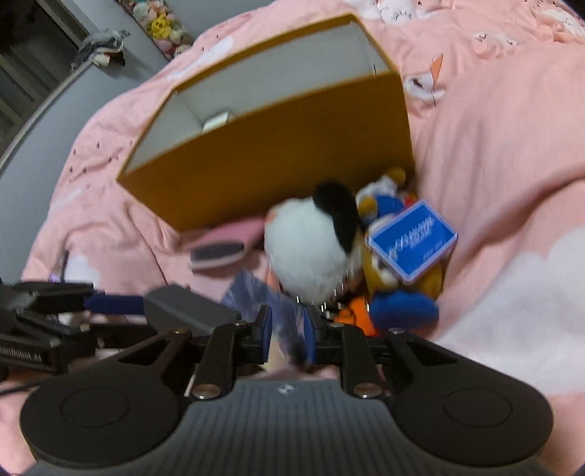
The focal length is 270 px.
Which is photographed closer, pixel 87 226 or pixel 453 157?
pixel 453 157

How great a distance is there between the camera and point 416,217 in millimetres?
169

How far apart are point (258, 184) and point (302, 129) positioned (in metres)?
0.080

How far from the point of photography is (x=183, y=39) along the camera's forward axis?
1549mm

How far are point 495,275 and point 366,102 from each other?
14.6 cm

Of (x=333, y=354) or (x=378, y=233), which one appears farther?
(x=378, y=233)

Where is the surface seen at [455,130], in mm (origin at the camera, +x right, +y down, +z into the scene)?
(138, -96, 180)

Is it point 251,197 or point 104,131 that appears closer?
point 251,197

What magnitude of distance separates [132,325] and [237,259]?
10.6 cm

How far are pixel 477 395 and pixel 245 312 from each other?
0.565 ft

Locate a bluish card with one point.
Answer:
(271, 300)

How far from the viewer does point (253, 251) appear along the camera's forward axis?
25.0 centimetres

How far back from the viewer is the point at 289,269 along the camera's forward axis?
19.1cm

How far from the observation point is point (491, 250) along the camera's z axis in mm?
133

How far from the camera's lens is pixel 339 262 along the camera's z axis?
184mm

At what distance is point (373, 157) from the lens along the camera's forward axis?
0.221 meters

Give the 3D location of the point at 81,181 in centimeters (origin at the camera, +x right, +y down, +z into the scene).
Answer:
(-47.2, -14.8, 48.0)

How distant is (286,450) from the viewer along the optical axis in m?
0.037
